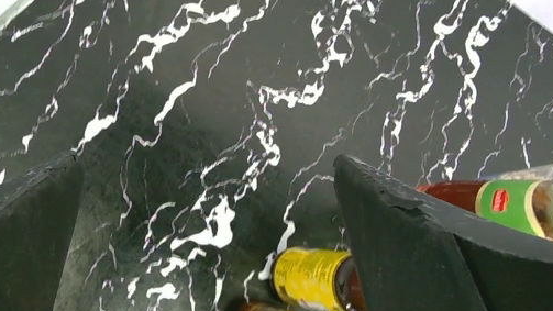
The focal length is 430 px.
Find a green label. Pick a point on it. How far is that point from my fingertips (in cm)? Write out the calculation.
Where the fingertips would meet: at (211, 164), depth: about 14.9 cm
Green label: at (505, 200), depth: about 23.9 cm
Forward = object depth - fingertip depth = 23.9 - 14.9 = 9.0 cm
Right of the fingertips: about 16.5 cm
Down from the fingertips: about 3.3 cm
Straight-line distance = sqrt(forward^2 + right^2 + down^2) = sqrt(9.0^2 + 16.5^2 + 3.3^2) = 19.1 cm
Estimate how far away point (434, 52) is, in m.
0.450
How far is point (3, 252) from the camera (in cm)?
9.1
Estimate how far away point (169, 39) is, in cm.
38.0
